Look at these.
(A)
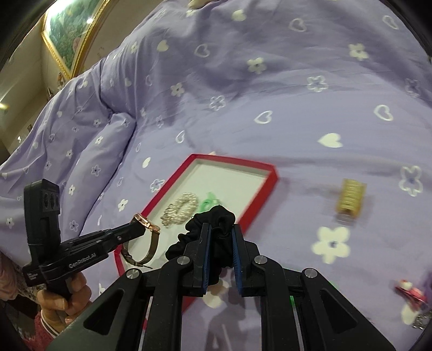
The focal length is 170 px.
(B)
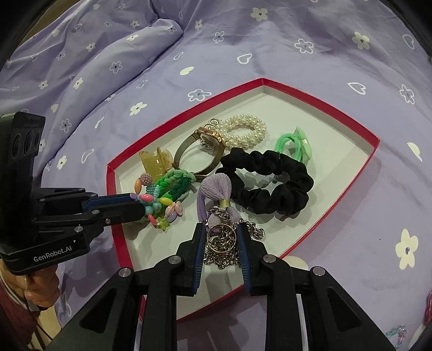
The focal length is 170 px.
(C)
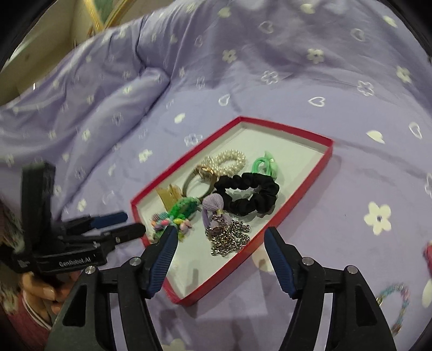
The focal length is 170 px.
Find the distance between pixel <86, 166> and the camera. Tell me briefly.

Estimated at 455 mm.

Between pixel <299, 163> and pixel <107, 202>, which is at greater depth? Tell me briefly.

The more distant is pixel <107, 202>.

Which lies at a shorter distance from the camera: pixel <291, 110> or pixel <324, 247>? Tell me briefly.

Pixel <324, 247> is in front.

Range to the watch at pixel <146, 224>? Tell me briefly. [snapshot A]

I'd estimate 191 mm.

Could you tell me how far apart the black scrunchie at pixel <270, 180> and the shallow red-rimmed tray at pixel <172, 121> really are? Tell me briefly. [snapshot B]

My estimate is 154 mm.

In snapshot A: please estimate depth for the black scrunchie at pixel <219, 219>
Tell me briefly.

Its depth is about 127 mm.

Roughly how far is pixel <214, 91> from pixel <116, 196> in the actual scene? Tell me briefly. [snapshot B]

approx 231 mm

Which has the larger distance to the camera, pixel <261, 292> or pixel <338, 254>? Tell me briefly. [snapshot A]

The more distant is pixel <338, 254>.

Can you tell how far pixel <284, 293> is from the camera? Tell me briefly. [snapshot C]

It's roughly 125 mm from the lens.

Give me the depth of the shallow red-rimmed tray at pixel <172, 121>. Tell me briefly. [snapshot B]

About 214 mm from the camera.

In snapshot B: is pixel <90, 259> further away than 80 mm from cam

yes

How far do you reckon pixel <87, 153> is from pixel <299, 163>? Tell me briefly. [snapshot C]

Around 638 mm, point to point.

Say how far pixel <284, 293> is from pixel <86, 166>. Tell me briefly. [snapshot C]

Looks like 655 mm.

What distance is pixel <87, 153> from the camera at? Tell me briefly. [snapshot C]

About 450 mm.

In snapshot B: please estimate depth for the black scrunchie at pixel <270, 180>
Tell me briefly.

Around 153 mm.

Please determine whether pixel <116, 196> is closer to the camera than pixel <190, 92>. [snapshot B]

yes

